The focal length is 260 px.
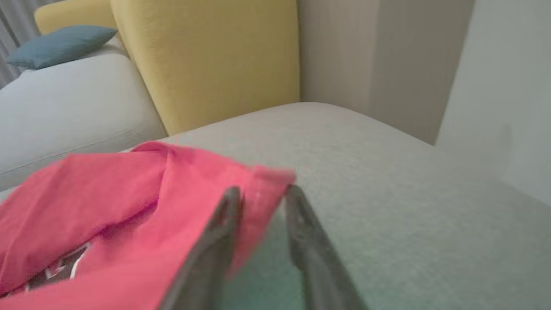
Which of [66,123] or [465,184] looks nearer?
[465,184]

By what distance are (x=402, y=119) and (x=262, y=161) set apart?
0.380 metres

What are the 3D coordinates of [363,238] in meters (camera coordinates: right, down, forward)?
(0.066, 0.063, 0.195)

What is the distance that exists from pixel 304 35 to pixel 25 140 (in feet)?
1.957

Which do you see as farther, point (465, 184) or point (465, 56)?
point (465, 56)

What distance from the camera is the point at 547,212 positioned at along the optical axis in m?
0.220

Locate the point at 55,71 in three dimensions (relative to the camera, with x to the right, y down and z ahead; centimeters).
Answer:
(-91.3, -35.2, 102.5)

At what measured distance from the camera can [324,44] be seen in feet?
1.710

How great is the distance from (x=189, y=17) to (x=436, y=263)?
0.461m

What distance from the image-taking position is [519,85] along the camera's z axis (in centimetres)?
48.4

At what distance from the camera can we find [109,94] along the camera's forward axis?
67.4 centimetres

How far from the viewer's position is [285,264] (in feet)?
0.583

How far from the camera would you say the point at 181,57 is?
0.446 metres

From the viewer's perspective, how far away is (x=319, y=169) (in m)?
0.272

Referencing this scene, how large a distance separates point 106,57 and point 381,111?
1.257 meters

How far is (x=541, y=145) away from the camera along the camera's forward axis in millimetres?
476

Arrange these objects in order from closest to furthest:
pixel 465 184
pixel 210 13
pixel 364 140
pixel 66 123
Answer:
pixel 465 184 < pixel 364 140 < pixel 210 13 < pixel 66 123

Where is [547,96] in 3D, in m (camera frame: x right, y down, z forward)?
(0.463, -0.099, 0.452)

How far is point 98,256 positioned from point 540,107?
0.677 metres

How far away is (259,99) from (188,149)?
0.357 meters

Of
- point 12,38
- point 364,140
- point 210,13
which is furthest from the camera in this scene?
point 12,38

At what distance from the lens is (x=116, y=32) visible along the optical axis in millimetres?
1443

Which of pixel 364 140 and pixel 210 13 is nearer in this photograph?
pixel 364 140
